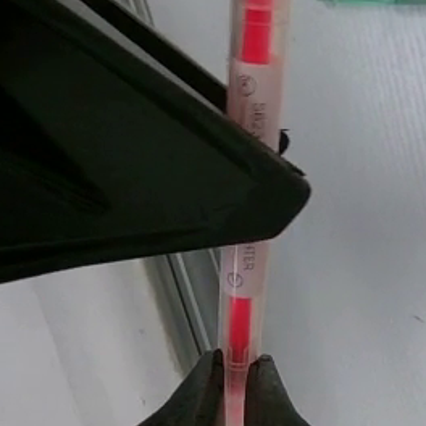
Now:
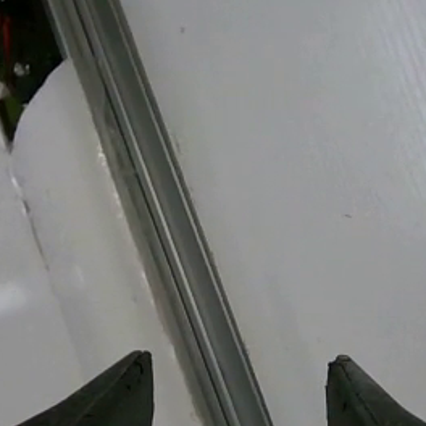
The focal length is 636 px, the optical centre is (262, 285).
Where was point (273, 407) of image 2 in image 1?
out of view
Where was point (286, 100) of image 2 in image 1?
[359, 179]
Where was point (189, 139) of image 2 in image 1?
hidden
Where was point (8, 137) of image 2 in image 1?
out of view
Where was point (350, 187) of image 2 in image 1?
out of view
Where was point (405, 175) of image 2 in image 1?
out of view
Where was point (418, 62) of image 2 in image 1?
out of view
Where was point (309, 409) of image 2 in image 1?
out of view
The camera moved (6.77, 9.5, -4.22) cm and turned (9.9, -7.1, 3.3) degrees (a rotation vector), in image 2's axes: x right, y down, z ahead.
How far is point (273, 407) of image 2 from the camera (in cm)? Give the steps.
Match in image 1: out of view, so can't triangulate
Depth by eye ≈ 38.8 cm
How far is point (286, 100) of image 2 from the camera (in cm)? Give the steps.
Match in image 1: (359, 179)
Lens distortion: small
Corrected for the turn = (359, 179) rotated by (-9.9, 7.1, -3.3) degrees = (436, 281)
Disparity in y = 281 - 100 = 181 px
Pixels from centre = 281 - 285 = -4 px
Depth = (focal length × move down - pixels from centre × move ahead) / disparity = (636 × 9.5 - (-4) × (-4.22)) / 181 = (6042 - 16.88) / 181 = 6025.12 / 181 = 33.3 cm
